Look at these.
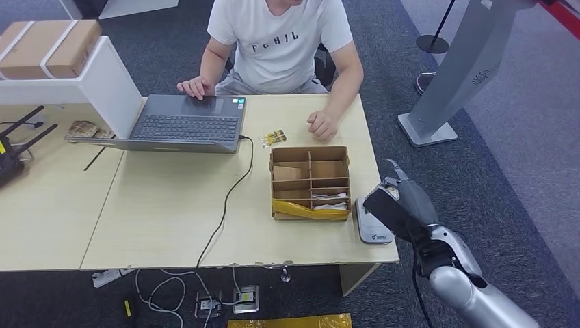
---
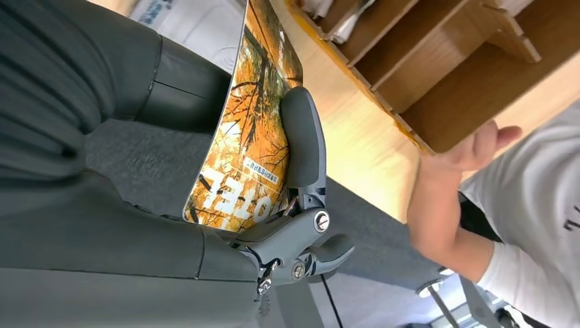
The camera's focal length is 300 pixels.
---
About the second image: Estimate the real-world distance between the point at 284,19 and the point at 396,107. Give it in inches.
I get 5.5 in.
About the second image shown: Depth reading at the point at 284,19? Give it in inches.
Somewhere near 11.3 in.
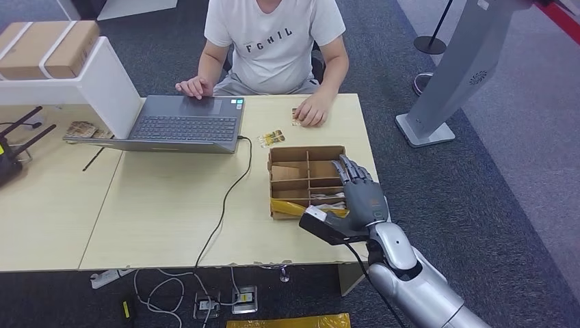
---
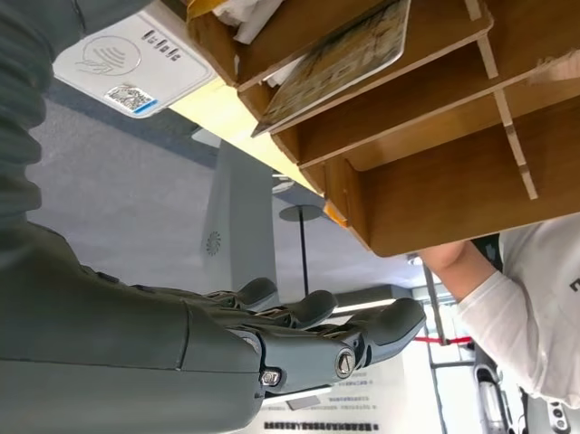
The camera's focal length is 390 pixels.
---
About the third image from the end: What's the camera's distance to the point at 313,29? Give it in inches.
Approximately 8.7 in.
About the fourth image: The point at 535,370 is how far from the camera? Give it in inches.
Looks like 25.8 in.
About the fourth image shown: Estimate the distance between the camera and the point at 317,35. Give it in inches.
Depth: 6.2 in.
